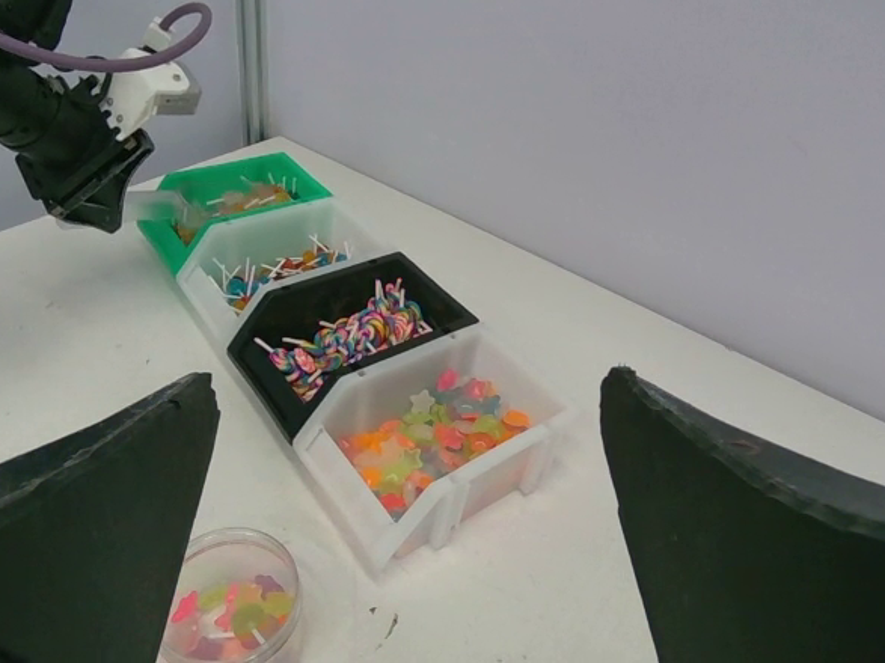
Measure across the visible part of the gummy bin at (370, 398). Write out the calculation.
True size ≈ 13.2 cm
Edge pixels: (388, 358), (480, 510)
Size in pixels = √((480 - 388)² + (510 - 358)²) = 178 px
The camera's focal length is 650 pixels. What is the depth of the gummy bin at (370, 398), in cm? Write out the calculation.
Depth = focal length × true size / size in pixels = 650 × 13.2 / 178 = 48.2 cm
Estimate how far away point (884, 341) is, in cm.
58.1
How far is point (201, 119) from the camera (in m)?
0.945
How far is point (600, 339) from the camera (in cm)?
67.2
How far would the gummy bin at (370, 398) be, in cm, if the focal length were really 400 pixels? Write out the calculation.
Depth = focal length × true size / size in pixels = 400 × 13.2 / 178 = 29.7 cm
